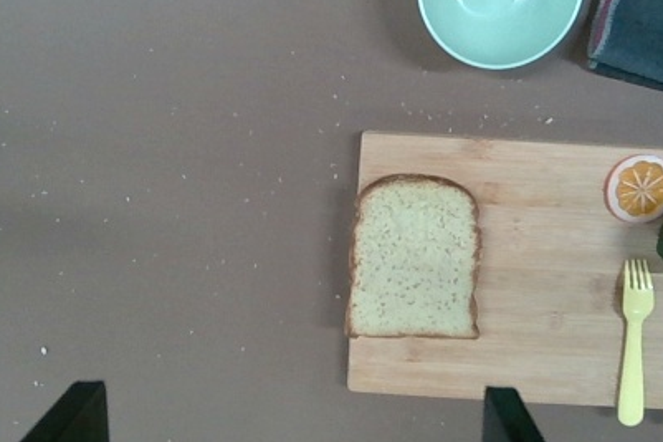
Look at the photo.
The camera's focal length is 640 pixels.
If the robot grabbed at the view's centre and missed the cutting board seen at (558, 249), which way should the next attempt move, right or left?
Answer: Right
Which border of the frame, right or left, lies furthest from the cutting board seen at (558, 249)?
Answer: Left
